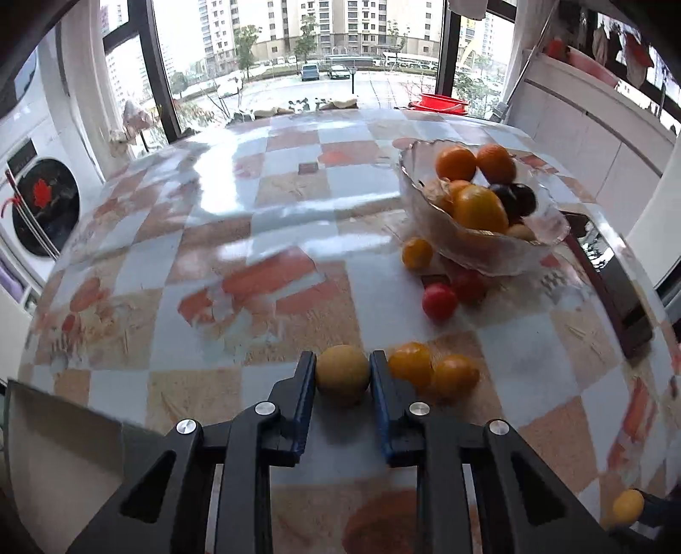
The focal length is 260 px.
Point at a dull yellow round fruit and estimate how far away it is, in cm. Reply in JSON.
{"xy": [342, 373], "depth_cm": 10.2}
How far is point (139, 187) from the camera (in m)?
0.246
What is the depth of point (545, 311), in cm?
13.6
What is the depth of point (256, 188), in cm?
21.2
